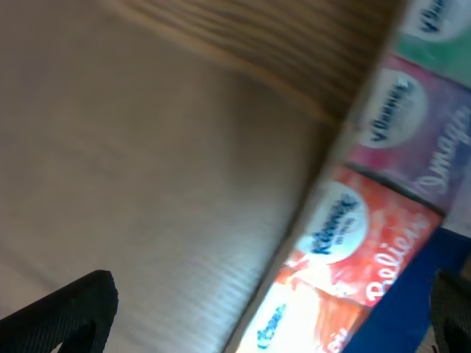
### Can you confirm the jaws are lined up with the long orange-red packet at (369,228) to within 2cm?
no

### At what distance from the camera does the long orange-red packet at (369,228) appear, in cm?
13.9

